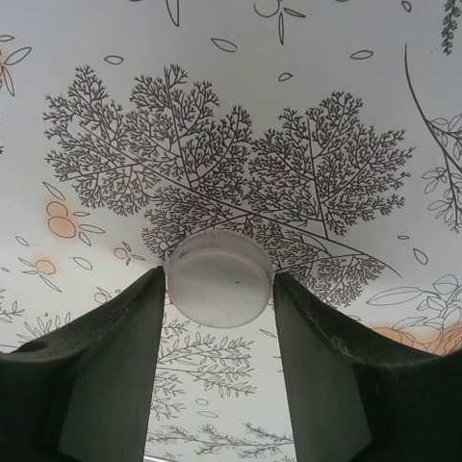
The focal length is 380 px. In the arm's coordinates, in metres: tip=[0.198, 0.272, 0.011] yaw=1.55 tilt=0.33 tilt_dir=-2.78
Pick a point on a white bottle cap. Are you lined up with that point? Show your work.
White bottle cap: pixel (219, 277)
Going straight down, the gripper lands at: (218, 278)
Error right in the picture: about 0.002 m
Error up in the picture: about 0.010 m
Picture right, in the arm's axes = (cos(yaw), sin(yaw)) = (cos(1.55), sin(1.55)) = (0.021, 1.000)
Picture up, in the arm's axes = (-sin(yaw), cos(yaw)) = (-1.000, 0.021)
Move = error right * picture right + error up * picture up = 0.002 * (0.021, 1.000) + 0.010 * (-1.000, 0.021) = (-0.010, 0.002) m
Target = tip + move = (0.198, 0.272) + (-0.010, 0.002) = (0.188, 0.274) m
Distance to move = sqrt((-0.010)^2 + 0.002^2) = 0.010 m
Lined up (within 0.02 m)? 0.010 < 0.02, so yes
